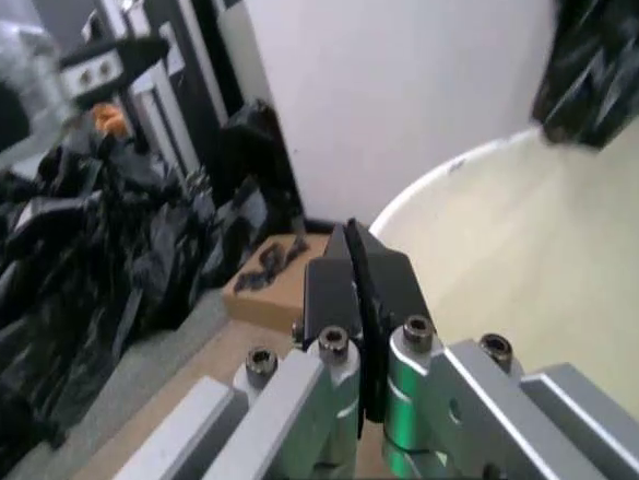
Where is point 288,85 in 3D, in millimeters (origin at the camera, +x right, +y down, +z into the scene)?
(-69, -255, 784)

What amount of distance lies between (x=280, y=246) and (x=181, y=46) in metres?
0.63

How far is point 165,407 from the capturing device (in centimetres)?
67.1

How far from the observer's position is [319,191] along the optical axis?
0.86 metres

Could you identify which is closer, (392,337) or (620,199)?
(392,337)

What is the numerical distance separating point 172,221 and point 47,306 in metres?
0.33

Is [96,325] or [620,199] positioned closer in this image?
[620,199]

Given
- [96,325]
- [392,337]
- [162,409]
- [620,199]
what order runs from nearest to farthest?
[392,337] → [620,199] → [162,409] → [96,325]

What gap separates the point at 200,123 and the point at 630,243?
1.14 metres

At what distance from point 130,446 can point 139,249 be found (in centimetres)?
48.3

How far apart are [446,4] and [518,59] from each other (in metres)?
0.11

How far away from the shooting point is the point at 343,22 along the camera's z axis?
0.61 m

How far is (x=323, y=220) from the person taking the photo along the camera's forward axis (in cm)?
90.0

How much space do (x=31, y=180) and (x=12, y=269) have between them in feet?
1.30

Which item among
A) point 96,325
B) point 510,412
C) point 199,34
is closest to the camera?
point 510,412

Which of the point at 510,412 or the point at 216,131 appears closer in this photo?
the point at 510,412

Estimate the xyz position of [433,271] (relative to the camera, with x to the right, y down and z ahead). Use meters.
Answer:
(0.096, 0.020, 0.305)

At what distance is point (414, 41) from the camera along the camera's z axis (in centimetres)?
53.2

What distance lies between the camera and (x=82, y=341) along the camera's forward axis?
84.0 centimetres

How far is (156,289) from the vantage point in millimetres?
895

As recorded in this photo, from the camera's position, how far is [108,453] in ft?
2.08

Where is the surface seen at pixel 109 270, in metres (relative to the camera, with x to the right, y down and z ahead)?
(-0.569, 0.062, 0.943)

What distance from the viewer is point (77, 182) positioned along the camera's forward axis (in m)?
1.13
